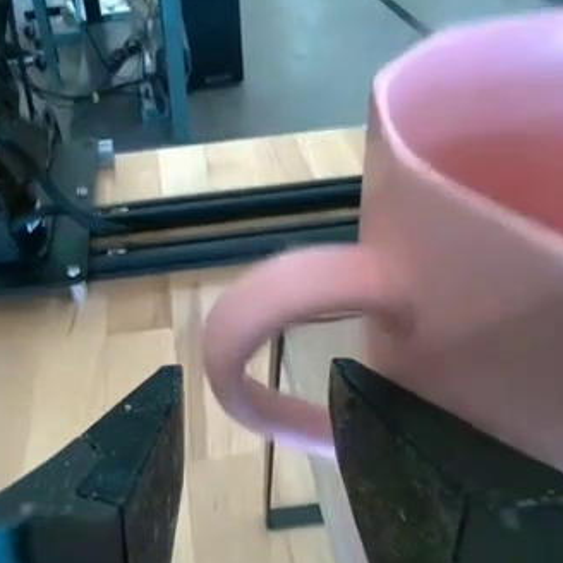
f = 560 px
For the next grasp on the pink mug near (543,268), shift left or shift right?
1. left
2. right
2

